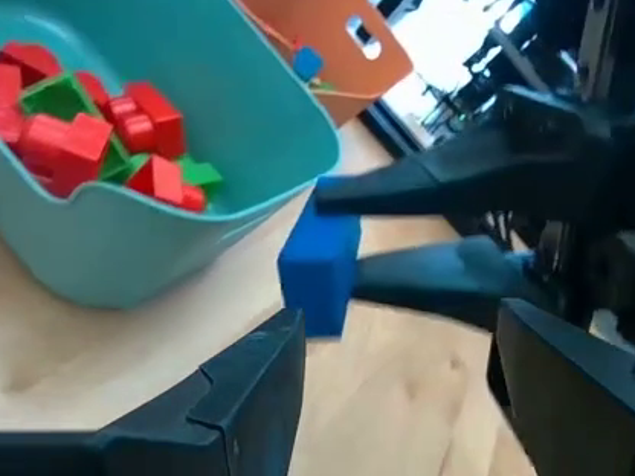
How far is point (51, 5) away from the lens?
0.39m

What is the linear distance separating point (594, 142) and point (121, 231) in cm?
18.8

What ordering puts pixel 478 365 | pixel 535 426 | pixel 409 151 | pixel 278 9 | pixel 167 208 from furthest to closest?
pixel 409 151, pixel 278 9, pixel 478 365, pixel 167 208, pixel 535 426

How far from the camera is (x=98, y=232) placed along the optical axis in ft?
0.75

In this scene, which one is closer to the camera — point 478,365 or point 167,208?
point 167,208

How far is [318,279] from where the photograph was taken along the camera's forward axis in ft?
0.41

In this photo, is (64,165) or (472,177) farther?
(64,165)

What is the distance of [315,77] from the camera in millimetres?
588

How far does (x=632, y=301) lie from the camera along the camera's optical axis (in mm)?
137

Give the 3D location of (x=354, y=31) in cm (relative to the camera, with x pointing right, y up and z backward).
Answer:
(4.7, 25.3, -60.7)

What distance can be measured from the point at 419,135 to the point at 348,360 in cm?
41.3

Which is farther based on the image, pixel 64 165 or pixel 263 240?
pixel 263 240

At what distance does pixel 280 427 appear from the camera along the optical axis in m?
0.08

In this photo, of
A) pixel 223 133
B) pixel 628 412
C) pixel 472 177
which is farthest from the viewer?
pixel 223 133

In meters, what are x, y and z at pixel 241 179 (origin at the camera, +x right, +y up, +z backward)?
(-0.056, 0.044, -0.379)

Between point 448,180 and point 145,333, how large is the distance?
0.739ft

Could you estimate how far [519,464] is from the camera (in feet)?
1.50

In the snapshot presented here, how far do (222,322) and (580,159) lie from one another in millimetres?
265

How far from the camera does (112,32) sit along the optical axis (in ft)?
1.30

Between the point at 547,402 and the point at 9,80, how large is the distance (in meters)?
0.34

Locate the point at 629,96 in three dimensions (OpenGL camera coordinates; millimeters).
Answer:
(89, 40, -136)

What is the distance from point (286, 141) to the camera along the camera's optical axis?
358 millimetres

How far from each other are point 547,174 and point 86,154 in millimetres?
233
